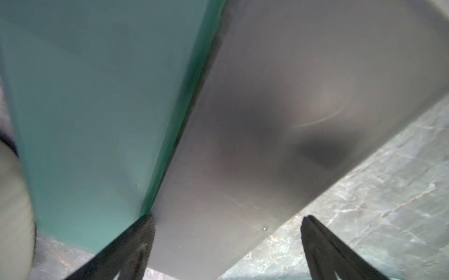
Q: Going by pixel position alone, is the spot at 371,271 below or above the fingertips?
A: Below
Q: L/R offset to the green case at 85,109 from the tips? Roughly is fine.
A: Left by 6 cm
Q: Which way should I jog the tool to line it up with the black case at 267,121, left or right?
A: Right
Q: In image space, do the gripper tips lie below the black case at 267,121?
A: Yes
